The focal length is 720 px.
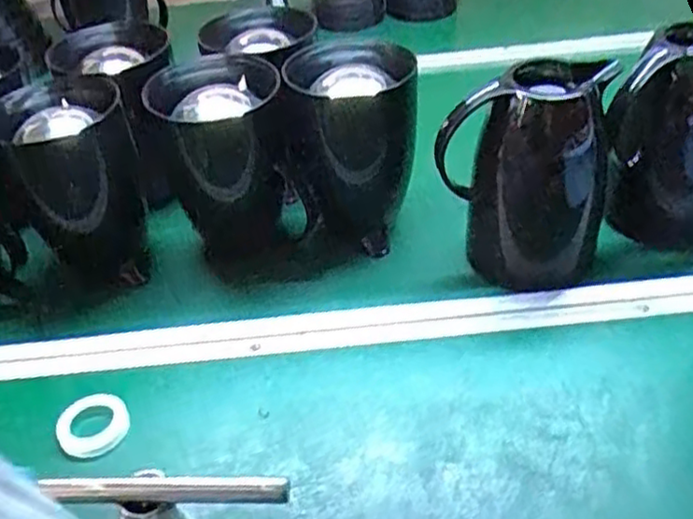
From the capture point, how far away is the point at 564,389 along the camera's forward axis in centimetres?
61.7

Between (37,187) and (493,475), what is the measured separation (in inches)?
19.84

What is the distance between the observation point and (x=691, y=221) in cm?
76.0

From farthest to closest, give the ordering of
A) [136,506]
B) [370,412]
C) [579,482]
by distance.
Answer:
[370,412], [579,482], [136,506]

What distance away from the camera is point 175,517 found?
1.723 ft

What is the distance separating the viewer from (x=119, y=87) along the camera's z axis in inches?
26.46

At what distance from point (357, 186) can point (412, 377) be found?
23.1 centimetres

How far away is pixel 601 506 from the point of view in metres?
0.53

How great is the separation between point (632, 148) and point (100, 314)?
622 millimetres

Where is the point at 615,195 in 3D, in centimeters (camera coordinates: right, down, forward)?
(27.4, -6.5, 73.3)

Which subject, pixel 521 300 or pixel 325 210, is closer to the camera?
pixel 521 300

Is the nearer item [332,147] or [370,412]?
[370,412]

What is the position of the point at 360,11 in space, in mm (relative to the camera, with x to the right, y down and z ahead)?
(26, -441, 1282)

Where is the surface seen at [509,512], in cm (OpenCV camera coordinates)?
(12.0, 18.7, 53.2)

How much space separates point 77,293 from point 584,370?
0.56 metres

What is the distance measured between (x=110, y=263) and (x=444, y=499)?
474 mm

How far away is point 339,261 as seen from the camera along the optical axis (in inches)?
31.84

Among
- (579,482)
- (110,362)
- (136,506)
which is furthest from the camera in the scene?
(110,362)

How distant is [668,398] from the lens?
1.967 feet

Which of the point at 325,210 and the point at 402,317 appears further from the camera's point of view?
the point at 325,210

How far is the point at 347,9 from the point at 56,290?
729mm

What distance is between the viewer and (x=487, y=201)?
708mm

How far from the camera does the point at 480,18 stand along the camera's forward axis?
4.638 feet
